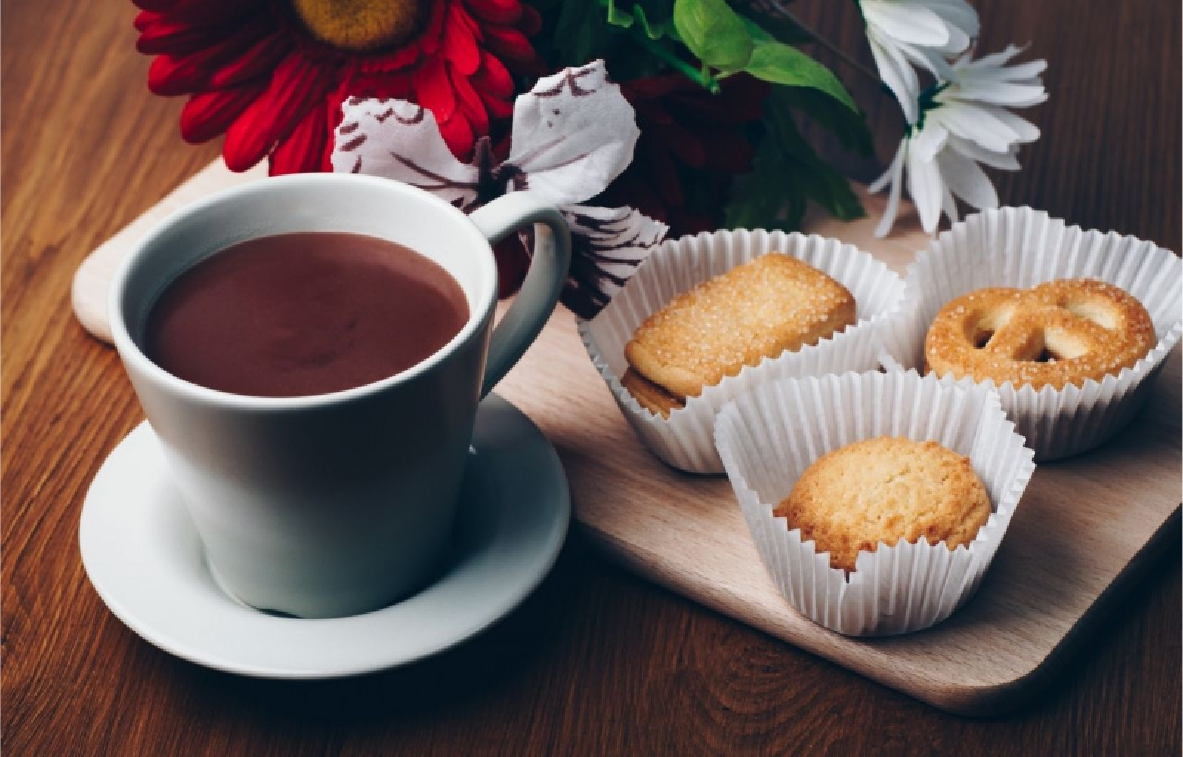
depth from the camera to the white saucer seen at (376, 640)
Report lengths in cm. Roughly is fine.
52cm
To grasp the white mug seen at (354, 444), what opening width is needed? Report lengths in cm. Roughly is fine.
9cm
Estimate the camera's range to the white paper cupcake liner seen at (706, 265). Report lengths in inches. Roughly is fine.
25in
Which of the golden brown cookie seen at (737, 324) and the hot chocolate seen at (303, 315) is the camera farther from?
the golden brown cookie
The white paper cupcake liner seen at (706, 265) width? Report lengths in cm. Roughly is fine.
7cm
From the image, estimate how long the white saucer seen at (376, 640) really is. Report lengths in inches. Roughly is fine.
5in
